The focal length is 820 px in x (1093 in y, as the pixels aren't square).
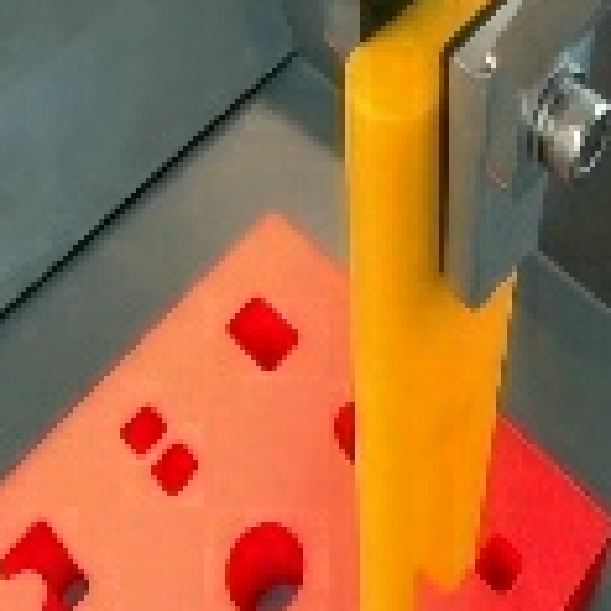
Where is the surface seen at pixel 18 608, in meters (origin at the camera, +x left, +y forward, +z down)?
(0.126, 0.368, 0.101)

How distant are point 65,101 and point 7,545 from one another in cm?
22.8

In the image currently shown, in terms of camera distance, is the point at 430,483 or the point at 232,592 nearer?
the point at 430,483

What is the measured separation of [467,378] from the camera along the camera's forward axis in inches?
7.08

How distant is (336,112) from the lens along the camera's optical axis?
0.57 metres

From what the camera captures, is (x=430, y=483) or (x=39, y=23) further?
(x=39, y=23)

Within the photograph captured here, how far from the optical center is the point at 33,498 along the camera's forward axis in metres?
0.39

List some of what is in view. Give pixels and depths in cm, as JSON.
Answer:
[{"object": "bar", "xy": [415, 446], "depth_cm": 17.8}]

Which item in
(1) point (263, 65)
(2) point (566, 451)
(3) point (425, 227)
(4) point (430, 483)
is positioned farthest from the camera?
(1) point (263, 65)

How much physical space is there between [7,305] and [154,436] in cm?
15.5

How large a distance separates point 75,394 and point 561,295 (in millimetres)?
287

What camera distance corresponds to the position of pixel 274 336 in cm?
44.4

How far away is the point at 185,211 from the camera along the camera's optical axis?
1.782ft

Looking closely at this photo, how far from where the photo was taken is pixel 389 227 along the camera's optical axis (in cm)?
14.0

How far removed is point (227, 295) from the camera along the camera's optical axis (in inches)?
17.39

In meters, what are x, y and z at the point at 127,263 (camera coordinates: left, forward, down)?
(0.109, 0.528, -0.019)

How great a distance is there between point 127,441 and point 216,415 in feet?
0.15

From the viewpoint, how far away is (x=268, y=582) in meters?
0.39
